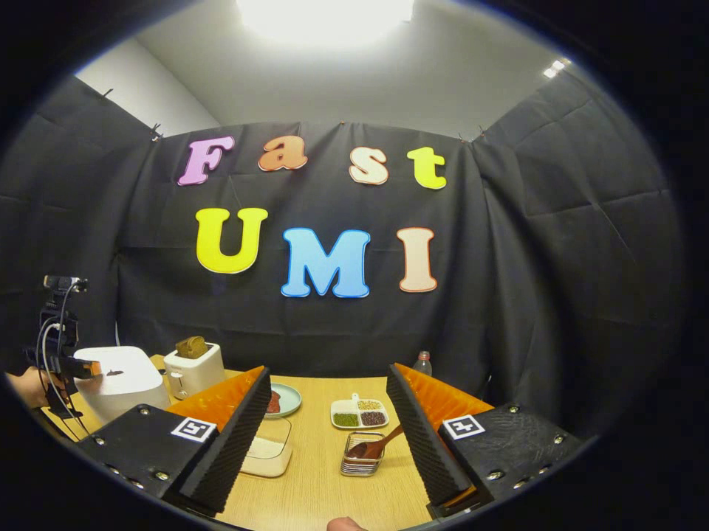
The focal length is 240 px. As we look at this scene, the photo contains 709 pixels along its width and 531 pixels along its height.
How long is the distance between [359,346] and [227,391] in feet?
2.923

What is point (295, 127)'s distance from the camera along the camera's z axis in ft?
3.288

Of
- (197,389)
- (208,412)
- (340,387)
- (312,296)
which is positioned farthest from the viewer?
(312,296)

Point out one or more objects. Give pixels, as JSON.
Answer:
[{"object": "holder", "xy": [359, 463]}]

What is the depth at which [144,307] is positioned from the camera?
0.769 metres

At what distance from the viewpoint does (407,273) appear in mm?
993

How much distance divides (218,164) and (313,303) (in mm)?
858

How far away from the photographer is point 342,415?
0.529 m

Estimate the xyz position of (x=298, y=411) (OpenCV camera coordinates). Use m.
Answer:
(-0.147, 0.473, 0.545)

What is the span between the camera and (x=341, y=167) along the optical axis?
1017mm

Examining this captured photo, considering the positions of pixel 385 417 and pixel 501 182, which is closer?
pixel 385 417

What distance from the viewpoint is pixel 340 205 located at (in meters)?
0.994

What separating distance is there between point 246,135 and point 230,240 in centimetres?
63.5

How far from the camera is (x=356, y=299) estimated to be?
0.956 metres

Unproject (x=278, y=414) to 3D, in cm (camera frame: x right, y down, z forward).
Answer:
(-19.3, 45.8, 50.0)

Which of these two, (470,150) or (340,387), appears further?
(470,150)

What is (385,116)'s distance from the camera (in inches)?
78.25

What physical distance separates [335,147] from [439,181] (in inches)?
21.20
